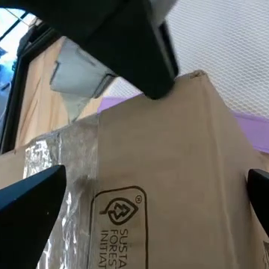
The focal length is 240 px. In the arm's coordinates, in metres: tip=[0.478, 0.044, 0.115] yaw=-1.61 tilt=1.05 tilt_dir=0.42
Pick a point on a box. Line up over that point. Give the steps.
Box: at (178, 149)
Going straight down, the gripper lands at: (157, 178)
Offset right in the image: about 0.019 m
Offset up in the image: about 0.004 m
Image right, in the arm's axes = (cos(yaw), sin(yaw)) = (cos(-1.61), sin(-1.61)) = (-0.039, -0.999)
Image up, in the arm's axes = (-sin(yaw), cos(yaw)) = (0.999, -0.039)
Move = offset right * image right + offset up * image up = 0.019 * (-0.039, -0.999) + 0.004 * (0.999, -0.039) = (0.003, -0.019) m
New position = tip + move = (0.478, 0.044) + (0.003, -0.019) = (0.481, 0.025) m
Distance to move = sqrt(0.003^2 + (-0.019)^2) = 0.019 m
Lined up before the move (within 0.02 m)? 0.019 < 0.02, so yes
